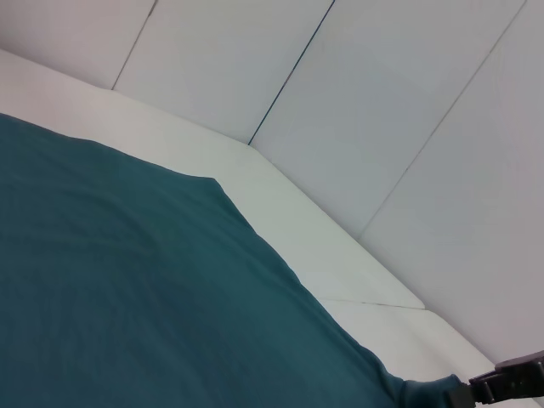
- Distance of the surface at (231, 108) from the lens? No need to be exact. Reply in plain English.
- The surface at (231, 108) is at a depth of 113 centimetres.
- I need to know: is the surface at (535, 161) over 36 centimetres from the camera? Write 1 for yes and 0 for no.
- 1
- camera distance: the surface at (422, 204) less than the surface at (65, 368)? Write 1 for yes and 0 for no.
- 0
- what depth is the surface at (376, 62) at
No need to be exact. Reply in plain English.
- By my estimate, the surface at (376, 62) is 103 centimetres from the camera.
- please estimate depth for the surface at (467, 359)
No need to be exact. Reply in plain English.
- In camera coordinates, the surface at (467, 359) has a depth of 76 centimetres.
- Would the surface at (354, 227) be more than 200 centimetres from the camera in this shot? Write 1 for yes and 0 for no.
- 0
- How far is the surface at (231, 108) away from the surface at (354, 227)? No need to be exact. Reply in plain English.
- Straight-line distance, the surface at (231, 108) to the surface at (354, 227): 37 centimetres.
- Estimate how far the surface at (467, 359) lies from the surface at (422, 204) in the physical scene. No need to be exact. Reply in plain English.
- The surface at (467, 359) lies at a distance from the surface at (422, 204) of about 28 centimetres.
